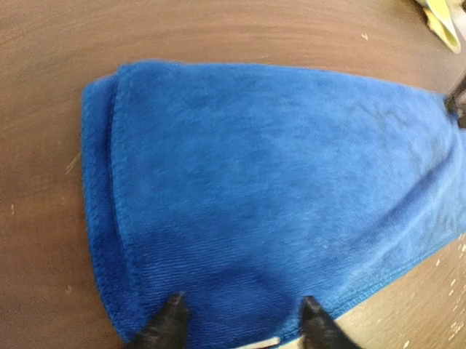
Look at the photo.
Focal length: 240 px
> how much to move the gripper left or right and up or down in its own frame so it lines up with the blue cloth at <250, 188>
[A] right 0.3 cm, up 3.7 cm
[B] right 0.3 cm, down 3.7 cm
A
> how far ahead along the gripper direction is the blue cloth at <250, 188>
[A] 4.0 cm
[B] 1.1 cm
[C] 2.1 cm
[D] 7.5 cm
A
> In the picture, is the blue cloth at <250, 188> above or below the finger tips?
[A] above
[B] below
A
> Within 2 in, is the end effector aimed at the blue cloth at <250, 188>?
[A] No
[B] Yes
B
